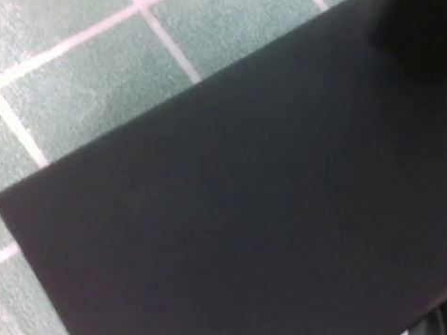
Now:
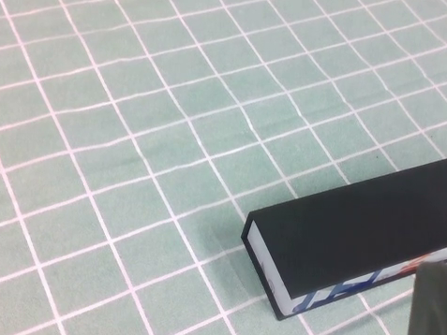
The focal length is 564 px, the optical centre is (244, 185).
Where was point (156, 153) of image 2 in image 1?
out of view
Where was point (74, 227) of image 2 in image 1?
out of view
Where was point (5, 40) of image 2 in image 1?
out of view
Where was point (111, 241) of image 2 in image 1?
out of view
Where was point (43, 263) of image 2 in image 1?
out of view
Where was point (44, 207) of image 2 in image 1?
out of view
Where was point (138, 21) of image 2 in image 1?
out of view
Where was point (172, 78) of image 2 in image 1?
out of view
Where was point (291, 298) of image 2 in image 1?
out of view
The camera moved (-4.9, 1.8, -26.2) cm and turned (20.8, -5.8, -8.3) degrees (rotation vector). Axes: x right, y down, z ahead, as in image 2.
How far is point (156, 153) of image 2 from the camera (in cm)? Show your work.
Same point in image 1: out of view, so can't triangulate
Estimated depth ≈ 43.4 cm
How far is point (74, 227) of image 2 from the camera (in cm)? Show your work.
Same point in image 1: out of view, so can't triangulate
Estimated depth ≈ 38.8 cm
